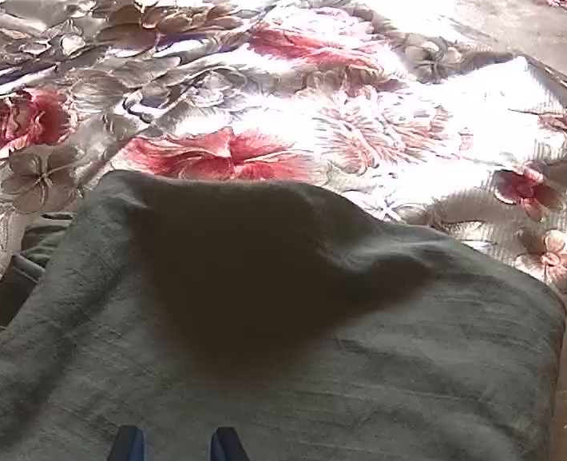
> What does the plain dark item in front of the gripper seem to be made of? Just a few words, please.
Woven fabric
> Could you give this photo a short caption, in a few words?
Gripper approaching a grey-green cloth
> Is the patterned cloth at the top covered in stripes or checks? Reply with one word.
Neither
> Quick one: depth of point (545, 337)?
20 cm
